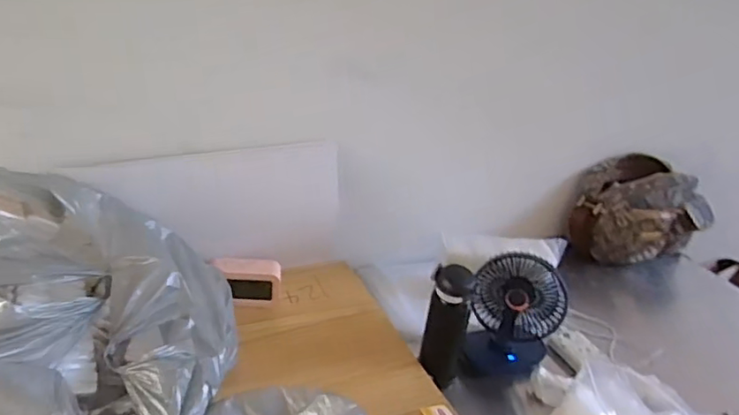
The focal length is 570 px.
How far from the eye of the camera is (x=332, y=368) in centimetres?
100.0

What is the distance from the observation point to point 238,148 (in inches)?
43.36

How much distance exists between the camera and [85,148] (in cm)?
98.3

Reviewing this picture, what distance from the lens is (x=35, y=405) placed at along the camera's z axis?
2.074 ft

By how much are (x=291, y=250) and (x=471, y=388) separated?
429 millimetres

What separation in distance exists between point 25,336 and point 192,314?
0.223 metres

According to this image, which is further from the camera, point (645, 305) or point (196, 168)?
point (645, 305)

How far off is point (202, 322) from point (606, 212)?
1014mm

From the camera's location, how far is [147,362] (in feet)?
2.205

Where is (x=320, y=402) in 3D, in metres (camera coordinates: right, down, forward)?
(-0.065, 0.241, 0.700)

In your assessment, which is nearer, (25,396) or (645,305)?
(25,396)

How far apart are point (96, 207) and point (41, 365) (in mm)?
263

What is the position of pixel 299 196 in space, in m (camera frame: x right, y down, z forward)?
(-0.146, -0.022, 1.141)

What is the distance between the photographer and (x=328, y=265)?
3.888ft

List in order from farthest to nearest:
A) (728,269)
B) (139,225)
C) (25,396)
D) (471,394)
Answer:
(728,269) > (471,394) > (139,225) > (25,396)

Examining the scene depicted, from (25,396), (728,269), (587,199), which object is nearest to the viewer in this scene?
(25,396)

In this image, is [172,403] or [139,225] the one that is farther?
[139,225]

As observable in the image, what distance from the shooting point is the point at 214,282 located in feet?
2.922

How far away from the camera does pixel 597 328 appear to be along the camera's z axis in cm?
121.4

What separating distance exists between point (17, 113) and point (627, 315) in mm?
1399

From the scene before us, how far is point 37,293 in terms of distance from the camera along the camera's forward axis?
77.0cm

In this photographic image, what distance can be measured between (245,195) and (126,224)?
1.077ft

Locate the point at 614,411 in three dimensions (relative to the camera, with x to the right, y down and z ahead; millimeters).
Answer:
(269, 232, 704)
